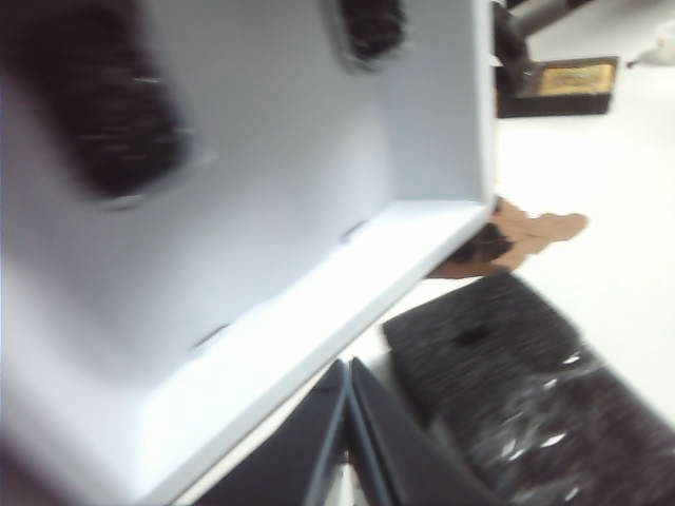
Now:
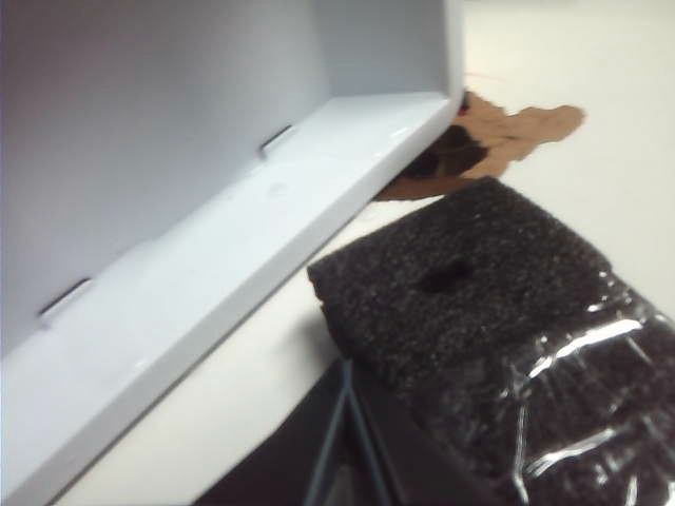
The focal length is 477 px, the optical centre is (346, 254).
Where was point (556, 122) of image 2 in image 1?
[566, 226]
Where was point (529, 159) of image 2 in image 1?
[543, 253]
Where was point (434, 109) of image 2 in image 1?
[471, 213]
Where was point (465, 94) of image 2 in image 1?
[498, 199]
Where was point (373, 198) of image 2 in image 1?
[426, 276]
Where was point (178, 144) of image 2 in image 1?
[293, 235]
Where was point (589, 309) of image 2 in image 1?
[563, 361]
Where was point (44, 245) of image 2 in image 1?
[208, 299]
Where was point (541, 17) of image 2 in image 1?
[561, 139]
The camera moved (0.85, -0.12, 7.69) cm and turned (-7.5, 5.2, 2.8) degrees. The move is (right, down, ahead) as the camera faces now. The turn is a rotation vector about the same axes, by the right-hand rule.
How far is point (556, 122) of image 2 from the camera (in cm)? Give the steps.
Match in image 1: (566, 226)
Lens distortion: small
Without the rotation = (566, 226) rotated by (7.5, -5.2, -2.8) degrees = (516, 155)
Parallax in x = 516 - 556 = -40 px
Pixels from centre = 516 - 346 = 170 px
Depth = (focal length × move right - pixels from centre × move ahead) / parallax = (477 × 0.85 - 170 × 7.69) / (-40) = (405.45 - 1307.3) / (-40) = -901.85 / (-40) = 22.5 cm
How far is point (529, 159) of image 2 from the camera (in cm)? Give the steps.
Match in image 1: (543, 253)
Lens distortion: small
Without the rotation = (543, 253) rotated by (7.5, -5.2, -2.8) degrees = (494, 183)
Parallax in x = 494 - 529 = -35 px
Pixels from centre = 494 - 346 = 148 px
Depth = (focal length × move right - pixels from centre × move ahead) / parallax = (477 × 0.85 - 148 × 7.69) / (-35) = (405.45 - 1138.12) / (-35) = -732.67 / (-35) = 20.9 cm
